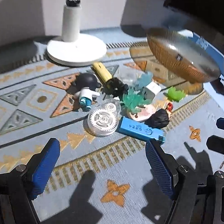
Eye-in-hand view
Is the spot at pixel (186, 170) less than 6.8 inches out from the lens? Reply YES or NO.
YES
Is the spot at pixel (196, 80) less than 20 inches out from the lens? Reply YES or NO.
YES
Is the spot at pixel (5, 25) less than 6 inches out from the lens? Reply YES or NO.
NO
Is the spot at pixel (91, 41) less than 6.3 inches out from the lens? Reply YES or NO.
NO
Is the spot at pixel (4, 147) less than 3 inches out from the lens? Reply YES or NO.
NO
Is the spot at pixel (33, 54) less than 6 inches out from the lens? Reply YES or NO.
NO
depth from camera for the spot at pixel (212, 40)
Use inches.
Roughly 36.6 inches from the viewpoint.
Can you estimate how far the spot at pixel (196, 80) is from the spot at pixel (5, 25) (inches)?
It comes to 21.0 inches.
